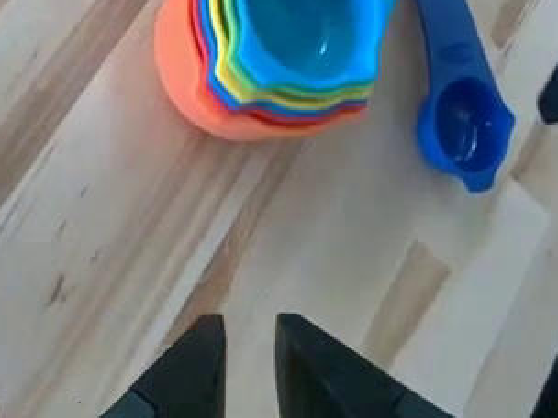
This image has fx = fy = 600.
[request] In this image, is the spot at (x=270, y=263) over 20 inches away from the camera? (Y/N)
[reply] N
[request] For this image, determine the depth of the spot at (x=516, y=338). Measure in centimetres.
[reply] approx. 36.6 centimetres
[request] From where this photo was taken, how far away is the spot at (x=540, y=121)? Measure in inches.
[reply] approx. 15.0 inches
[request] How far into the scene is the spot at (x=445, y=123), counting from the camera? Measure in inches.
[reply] approx. 12.7 inches
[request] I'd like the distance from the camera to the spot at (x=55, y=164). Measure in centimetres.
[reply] approx. 23.6 centimetres
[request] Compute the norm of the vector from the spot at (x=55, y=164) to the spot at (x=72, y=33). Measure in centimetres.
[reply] approx. 5.5 centimetres
